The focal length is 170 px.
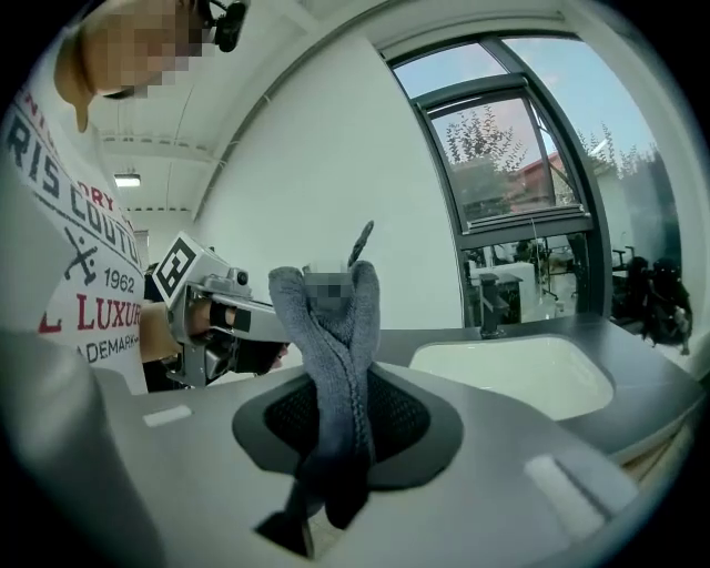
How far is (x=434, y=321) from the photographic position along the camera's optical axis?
1.404ft

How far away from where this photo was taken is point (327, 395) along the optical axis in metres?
0.08

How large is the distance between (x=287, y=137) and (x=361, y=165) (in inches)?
19.15

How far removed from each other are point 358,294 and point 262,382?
0.233 ft

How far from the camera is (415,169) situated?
42.0 centimetres

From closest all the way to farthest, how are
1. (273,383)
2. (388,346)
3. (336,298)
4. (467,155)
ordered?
(273,383) < (336,298) < (388,346) < (467,155)

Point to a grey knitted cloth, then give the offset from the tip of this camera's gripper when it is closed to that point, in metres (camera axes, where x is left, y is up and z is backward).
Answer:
(331, 356), offset (0.003, 0.013, 0.025)

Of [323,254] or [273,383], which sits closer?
[273,383]

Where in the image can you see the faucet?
(488, 303)

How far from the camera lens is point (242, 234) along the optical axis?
0.84 m

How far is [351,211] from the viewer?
52.3cm

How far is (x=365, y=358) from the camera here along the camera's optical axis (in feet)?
0.29

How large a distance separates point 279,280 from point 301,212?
2.011 ft

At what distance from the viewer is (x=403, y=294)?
464 millimetres

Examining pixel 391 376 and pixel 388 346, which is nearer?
pixel 391 376

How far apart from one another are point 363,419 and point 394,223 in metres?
0.47

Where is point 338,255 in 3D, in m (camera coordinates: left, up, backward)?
(0.039, 0.078, -0.553)

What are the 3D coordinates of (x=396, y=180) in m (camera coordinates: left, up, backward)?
(-0.136, 0.292, -0.445)

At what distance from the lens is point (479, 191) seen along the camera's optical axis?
0.57 meters
